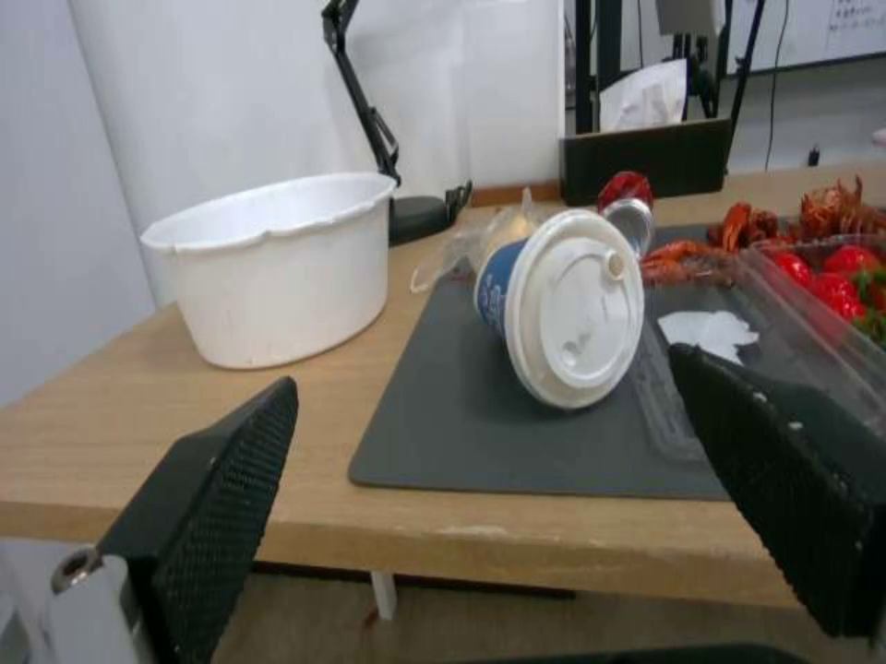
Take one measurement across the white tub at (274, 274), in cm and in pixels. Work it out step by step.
Physical size: about 18.3 cm
Edge pixels: (178, 300), (387, 244)
Apparent size = sqrt((387 - 178)^2 + (300 - 244)^2) = 216 px
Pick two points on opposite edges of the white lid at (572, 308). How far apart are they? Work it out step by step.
Physical size: about 8.2 cm
Edge pixels: (507, 298), (641, 320)
Apparent size = sqrt((641 - 507)^2 + (320 - 298)^2) = 136 px
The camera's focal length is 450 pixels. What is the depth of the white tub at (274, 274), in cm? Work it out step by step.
Depth = focal length * physical size / apparent size = 450 * 18.3 / 216 = 38.1 cm
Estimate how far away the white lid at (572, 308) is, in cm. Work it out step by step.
Depth = focal length * physical size / apparent size = 450 * 8.2 / 136 = 27.1 cm
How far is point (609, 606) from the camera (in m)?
1.067
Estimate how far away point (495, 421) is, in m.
0.285
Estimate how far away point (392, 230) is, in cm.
65.3
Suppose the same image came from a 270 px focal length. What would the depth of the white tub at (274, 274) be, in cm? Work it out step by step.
Depth = focal length * physical size / apparent size = 270 * 18.3 / 216 = 22.9 cm
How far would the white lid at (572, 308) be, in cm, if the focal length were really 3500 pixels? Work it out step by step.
Depth = focal length * physical size / apparent size = 3500 * 8.2 / 136 = 211.0 cm
